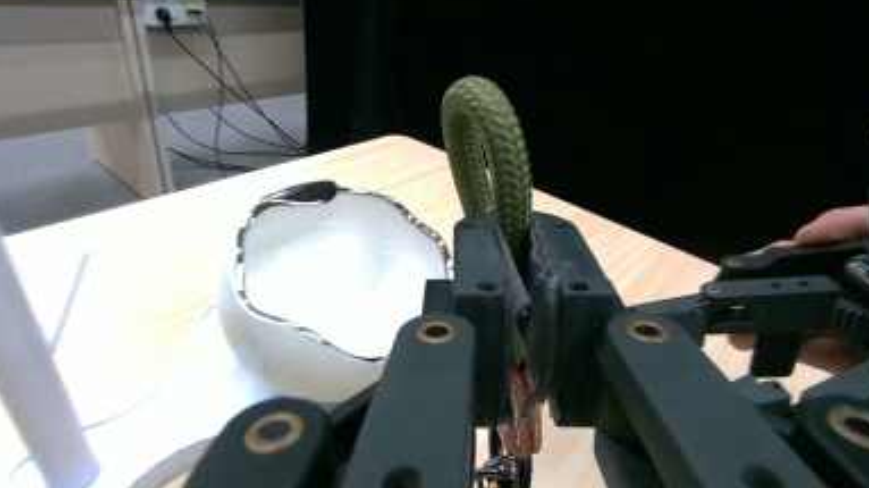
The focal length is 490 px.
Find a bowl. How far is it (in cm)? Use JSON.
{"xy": [332, 262], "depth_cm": 33.6}
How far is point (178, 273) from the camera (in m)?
0.390
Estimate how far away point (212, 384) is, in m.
0.284
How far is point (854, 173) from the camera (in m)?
0.776
